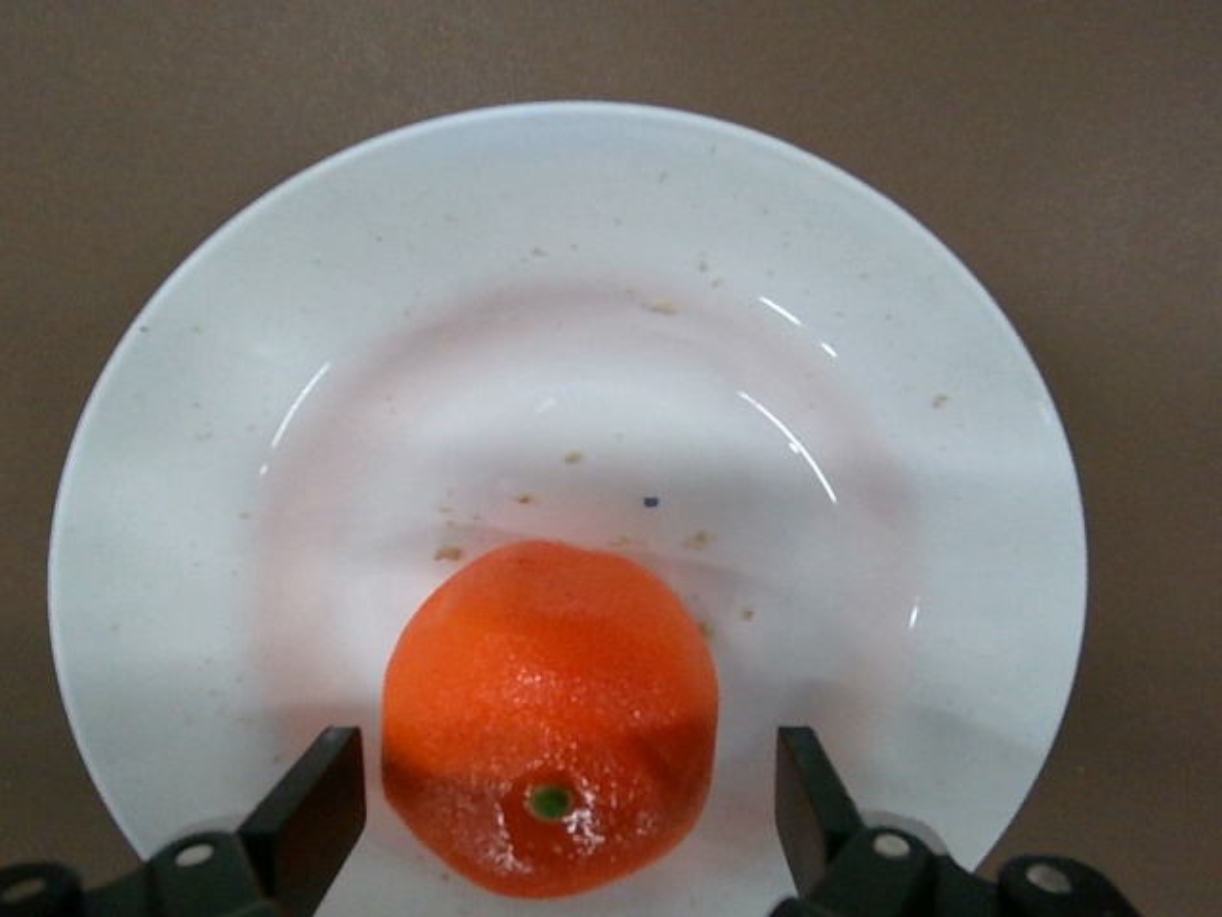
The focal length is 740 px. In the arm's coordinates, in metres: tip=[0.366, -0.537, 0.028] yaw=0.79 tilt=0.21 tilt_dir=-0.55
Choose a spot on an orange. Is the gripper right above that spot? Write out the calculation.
Orange: at (548, 705)
Going straight down, the gripper lands at: (570, 746)
Gap right in the picture ≈ -0.003 m
Gap up in the picture ≈ 0.028 m
Picture right, in the arm's axes = (cos(yaw), sin(yaw)) = (cos(0.79), sin(0.79)) = (0.704, 0.710)
Picture up, in the arm's axes = (-sin(yaw), cos(yaw)) = (-0.710, 0.704)
Move = gap right · picture right + gap up · picture up = -0.003 · (0.704, 0.710) + 0.028 · (-0.710, 0.704) = (-0.022, 0.018) m
Target = tip + move = (0.366, -0.537) + (-0.022, 0.018) = (0.344, -0.519) m
Length of the move = √((-0.022)² + 0.018²) = 0.028 m
Lined up (within 0.02 m)? 0.028 ≥ 0.02, so no
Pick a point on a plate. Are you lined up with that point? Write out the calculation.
Plate: at (631, 329)
Going straight down, the gripper lands at: (570, 746)
Gap right in the picture ≈ 0.017 m
Gap up in the picture ≈ 0.088 m
Picture right, in the arm's axes = (cos(yaw), sin(yaw)) = (cos(0.79), sin(0.79)) = (0.704, 0.710)
Picture up, in the arm's axes = (-sin(yaw), cos(yaw)) = (-0.710, 0.704)
Move = gap right · picture right + gap up · picture up = 0.017 · (0.704, 0.710) + 0.088 · (-0.710, 0.704) = (-0.051, 0.074) m
Target = tip + move = (0.366, -0.537) + (-0.051, 0.074) = (0.315, -0.463) m
Length of the move = √((-0.051)² + 0.074²) = 0.090 m
Lined up (within 0.02 m)? 0.090 ≥ 0.02, so no
